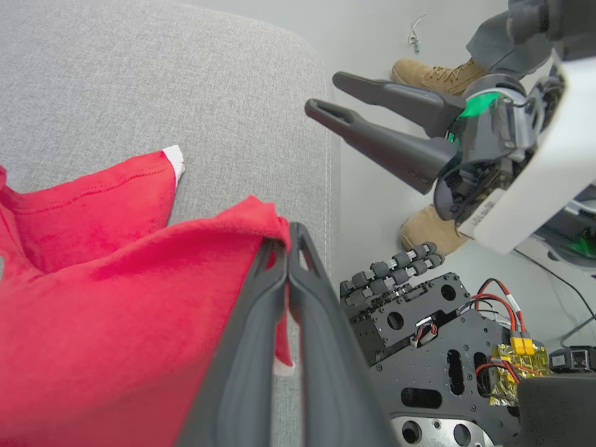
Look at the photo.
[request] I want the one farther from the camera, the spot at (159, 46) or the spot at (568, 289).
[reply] The spot at (568, 289), it's more distant.
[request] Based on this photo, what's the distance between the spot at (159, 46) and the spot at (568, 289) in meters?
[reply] The distance is about 0.905m.
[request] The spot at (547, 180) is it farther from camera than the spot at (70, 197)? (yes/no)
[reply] No.
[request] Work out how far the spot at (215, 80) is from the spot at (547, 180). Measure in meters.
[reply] It's about 0.280m.
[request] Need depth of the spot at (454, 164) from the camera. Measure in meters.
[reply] Looks like 0.151m.
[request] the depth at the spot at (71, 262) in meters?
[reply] Somewhere near 0.182m.
